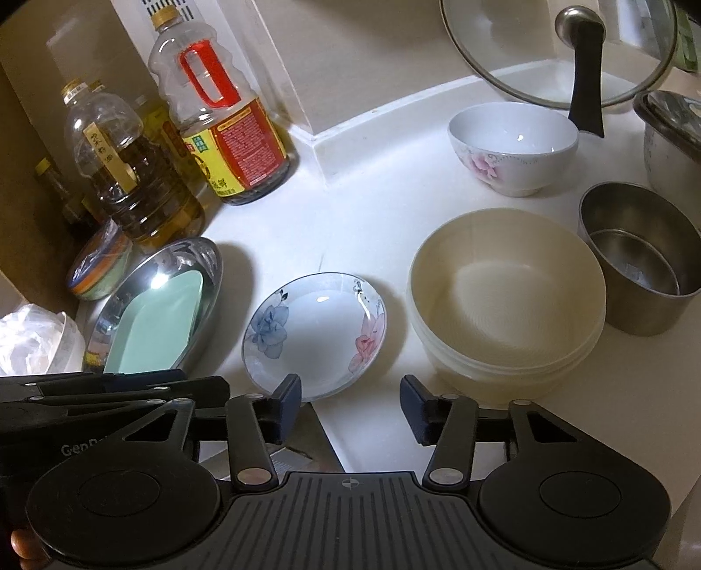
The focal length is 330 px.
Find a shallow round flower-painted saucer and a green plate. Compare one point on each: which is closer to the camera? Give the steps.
Shallow round flower-painted saucer: at (320, 329), depth ≈ 24.2 cm
Green plate: at (154, 329), depth ≈ 31.2 cm
Comparison: 24.2 < 31.2
Answer: shallow round flower-painted saucer
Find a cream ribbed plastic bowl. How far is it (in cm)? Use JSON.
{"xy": [507, 291], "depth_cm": 21.4}
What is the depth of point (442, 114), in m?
0.357
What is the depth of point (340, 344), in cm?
22.9
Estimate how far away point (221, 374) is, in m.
0.252
